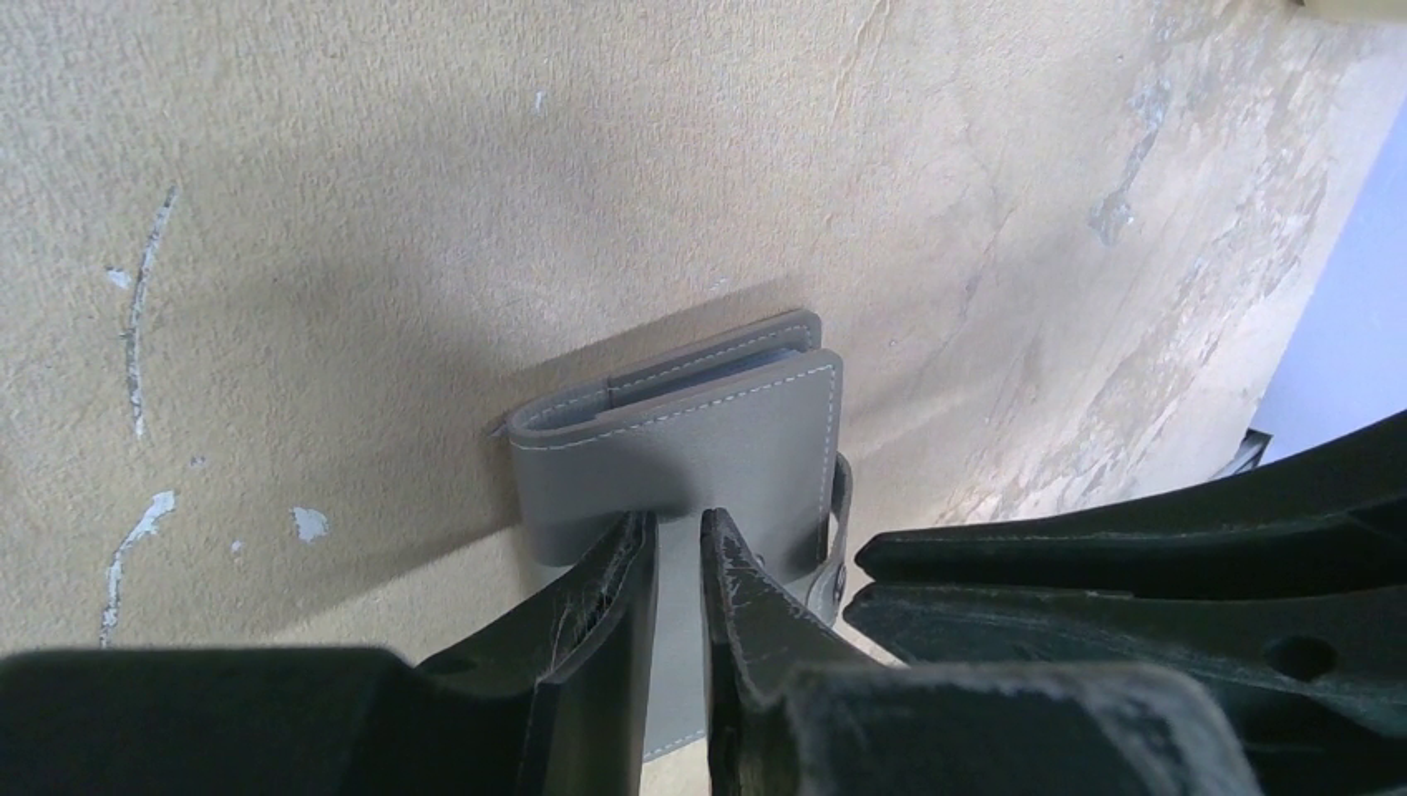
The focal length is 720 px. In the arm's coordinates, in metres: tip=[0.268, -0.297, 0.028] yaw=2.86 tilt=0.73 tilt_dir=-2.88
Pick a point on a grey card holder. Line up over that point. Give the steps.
Grey card holder: at (696, 431)
Going straight down, the gripper lands at: (665, 515)
Offset right in the image: about 0.007 m
Offset up in the image: about 0.018 m
Image right, in the arm's axes = (cos(yaw), sin(yaw)) = (cos(2.86), sin(2.86)) = (-0.961, 0.278)
Image up, in the arm's axes = (-sin(yaw), cos(yaw)) = (-0.278, -0.961)
Move = offset right * image right + offset up * image up = 0.007 * (-0.961, 0.278) + 0.018 * (-0.278, -0.961) = (-0.012, -0.015) m
New position = tip + move = (0.268, -0.297) + (-0.012, -0.015) = (0.256, -0.312) m
Distance to move = sqrt((-0.012)^2 + (-0.015)^2) = 0.019 m
Lined up before the move (within 0.02 m)? 0.019 < 0.02, so yes
